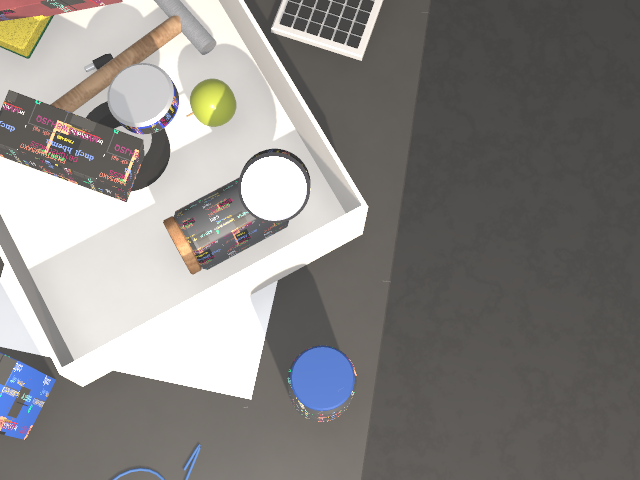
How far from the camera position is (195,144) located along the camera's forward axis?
130.3 centimetres

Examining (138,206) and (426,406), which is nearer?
(138,206)

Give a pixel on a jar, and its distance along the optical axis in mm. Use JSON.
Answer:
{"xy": [216, 228], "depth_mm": 1189}

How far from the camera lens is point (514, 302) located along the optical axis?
2.161 meters

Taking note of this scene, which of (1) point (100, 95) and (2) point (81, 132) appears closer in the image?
(2) point (81, 132)

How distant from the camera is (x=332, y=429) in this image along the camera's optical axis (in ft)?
3.975

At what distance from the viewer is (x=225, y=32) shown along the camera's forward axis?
1.345 m

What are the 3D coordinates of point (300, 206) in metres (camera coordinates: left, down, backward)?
(0.023, -0.039, -1.160)

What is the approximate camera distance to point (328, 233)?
1176 millimetres

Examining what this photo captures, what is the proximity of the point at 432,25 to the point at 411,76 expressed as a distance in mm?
1046

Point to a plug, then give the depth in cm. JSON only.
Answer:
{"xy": [98, 62], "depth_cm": 131.7}

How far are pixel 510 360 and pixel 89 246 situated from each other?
3.747ft

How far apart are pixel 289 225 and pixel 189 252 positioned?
150 millimetres

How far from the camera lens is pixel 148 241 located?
126.7cm

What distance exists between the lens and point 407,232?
86.57 inches

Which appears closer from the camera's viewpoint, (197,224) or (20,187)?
(197,224)

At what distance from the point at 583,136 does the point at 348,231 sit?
3.967 ft

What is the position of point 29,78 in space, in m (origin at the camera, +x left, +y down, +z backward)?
(0.389, -0.216, -1.324)

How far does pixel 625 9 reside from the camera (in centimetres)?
235.0
